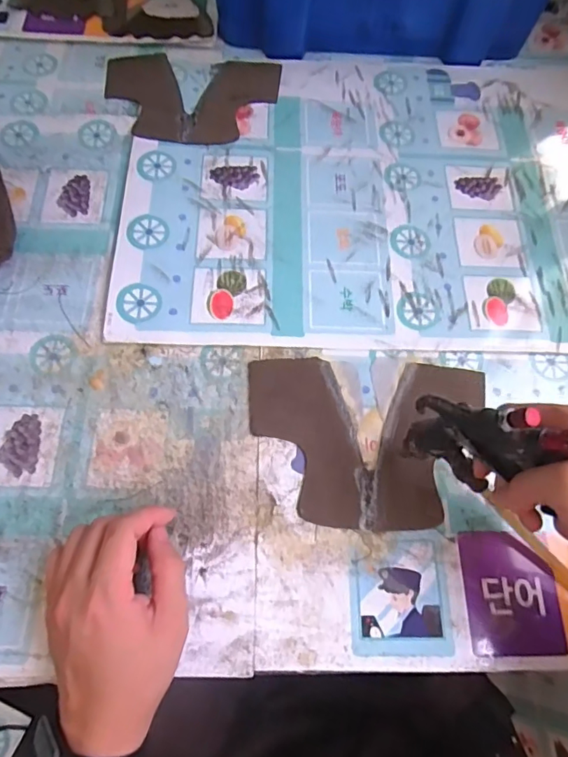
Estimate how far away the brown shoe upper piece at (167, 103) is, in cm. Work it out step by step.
Edges: (104, 90), (274, 103)
Real size: about 19.2 cm
Size in pixels = sqrt((274 - 104)^2 + (103 - 90)^2) = 170 px
Focal length: about 500 px
Distance = focal length * real size / size in pixels = 500 * 19.2 / 170 = 56.5 cm
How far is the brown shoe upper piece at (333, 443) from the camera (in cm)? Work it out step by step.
Edges: (248, 401), (485, 401)
Real size: about 19.6 cm
Size in pixels = 485 - 248 = 237 px
Distance = focal length * real size / size in pixels = 500 * 19.6 / 237 = 41.4 cm
